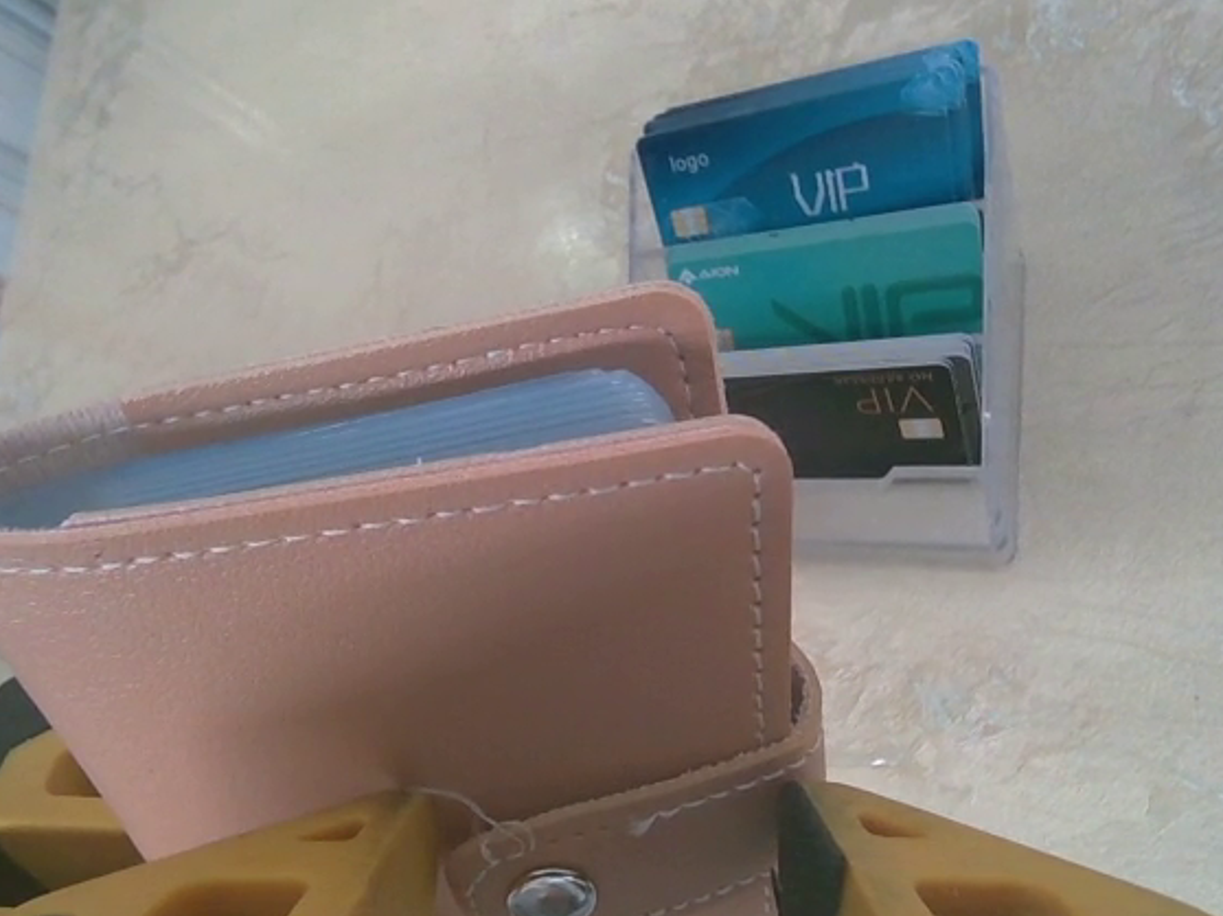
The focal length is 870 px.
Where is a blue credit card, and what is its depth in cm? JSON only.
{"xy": [871, 136], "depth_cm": 22.5}
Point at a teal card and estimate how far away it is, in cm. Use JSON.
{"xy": [897, 272], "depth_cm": 22.7}
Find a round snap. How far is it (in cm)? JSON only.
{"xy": [551, 901], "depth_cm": 9.4}
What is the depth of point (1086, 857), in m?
0.226
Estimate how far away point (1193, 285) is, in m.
0.237
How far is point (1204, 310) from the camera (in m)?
0.235
